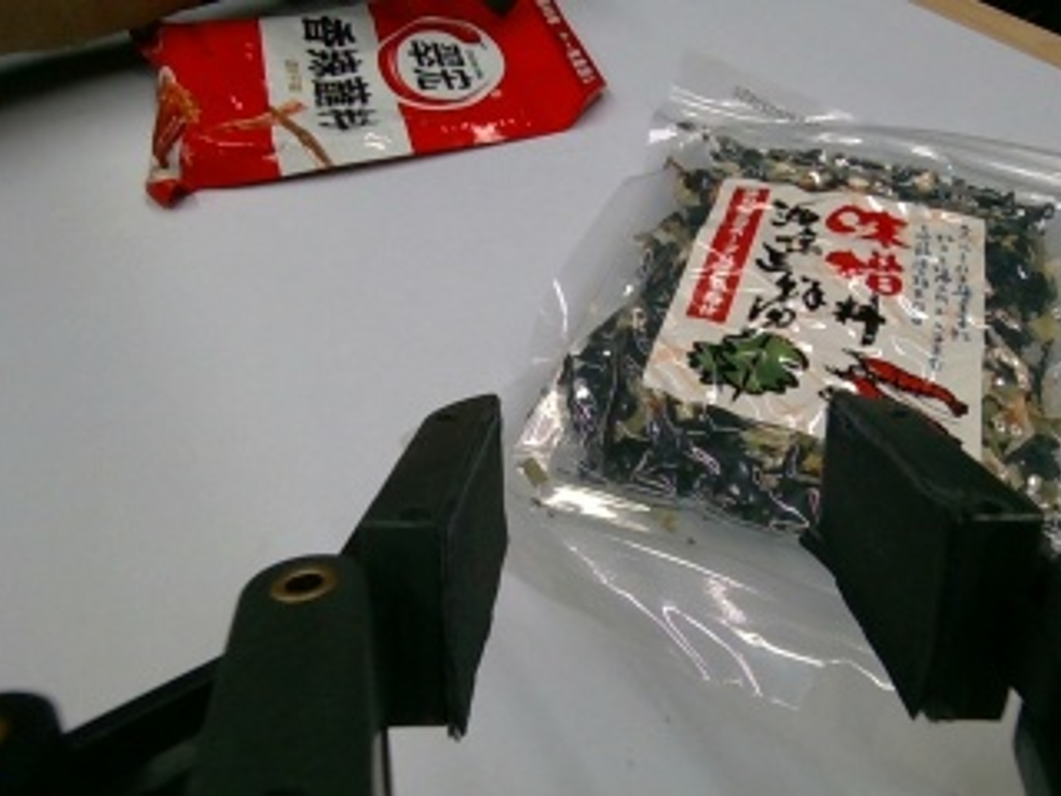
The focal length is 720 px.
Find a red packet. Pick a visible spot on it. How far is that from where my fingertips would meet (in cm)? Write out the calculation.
Where the fingertips would meet: at (659, 440), depth ≈ 11.2 cm
Red packet: at (356, 84), depth ≈ 35.8 cm
Forward = object depth - fingertip depth = 35.8 - 11.2 = 24.6 cm
Right of the fingertips ≈ -13.2 cm
Down from the fingertips ≈ -16.3 cm
Distance = √(forward² + right² + down²) = √(24.6² + (-13.2)² + (-16.3)²) = 32.3 cm
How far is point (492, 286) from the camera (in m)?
0.274
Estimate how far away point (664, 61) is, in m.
0.377
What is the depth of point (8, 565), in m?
0.206
